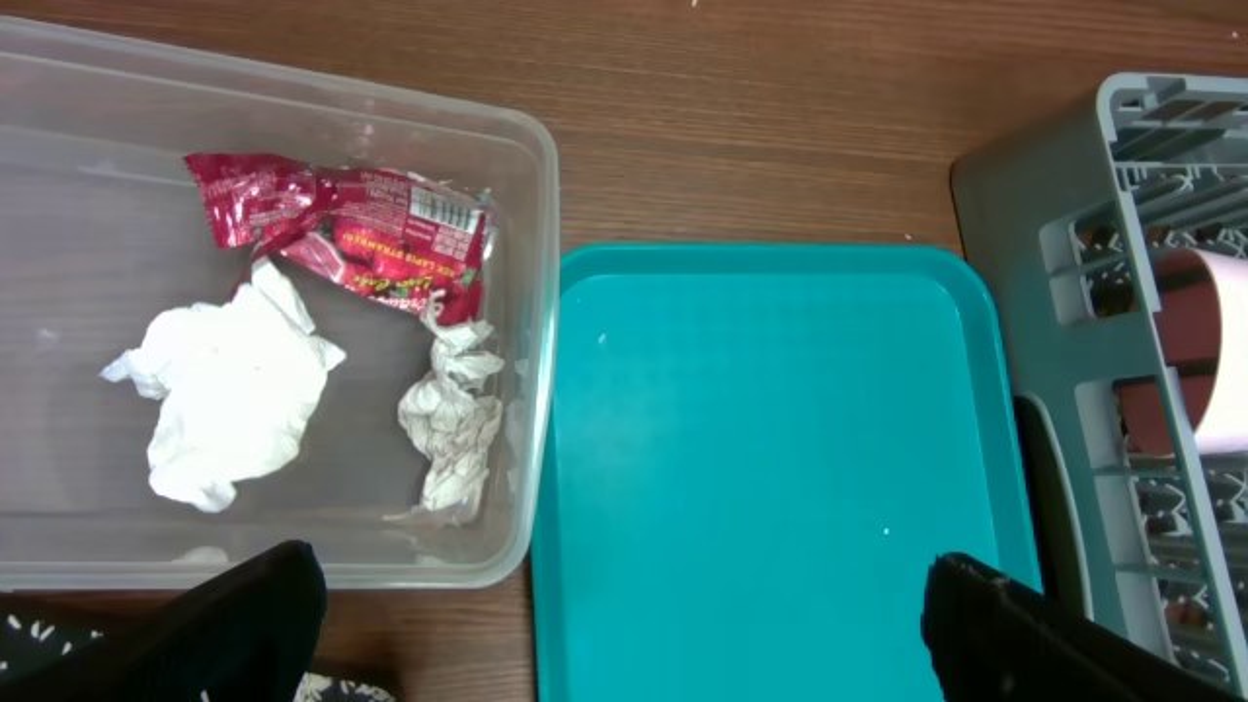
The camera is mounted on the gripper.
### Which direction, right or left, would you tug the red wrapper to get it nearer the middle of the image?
Right

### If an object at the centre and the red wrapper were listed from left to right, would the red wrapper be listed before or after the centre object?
Before

